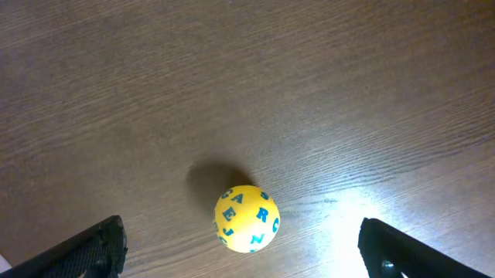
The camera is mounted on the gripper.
To fit around the yellow ball at (246, 223), the fingers should spread 6.2 cm.
The photo places the yellow ball at (246, 223) at a depth of 22.5 cm.
